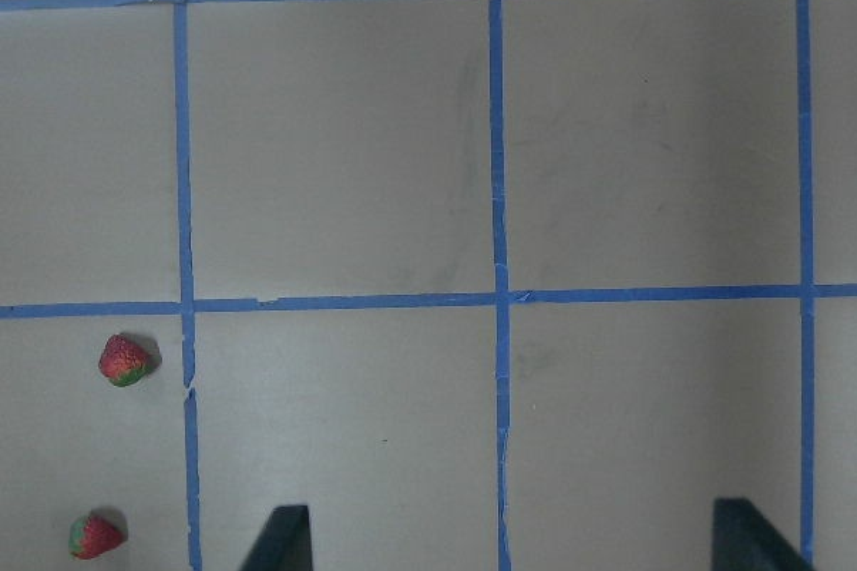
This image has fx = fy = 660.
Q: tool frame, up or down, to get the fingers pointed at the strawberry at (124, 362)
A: It's down.
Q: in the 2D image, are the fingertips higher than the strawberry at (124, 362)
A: No.
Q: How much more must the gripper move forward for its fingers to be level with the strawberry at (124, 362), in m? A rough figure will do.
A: Close to 0.32 m.
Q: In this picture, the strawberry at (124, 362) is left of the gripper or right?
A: Left, that's it.
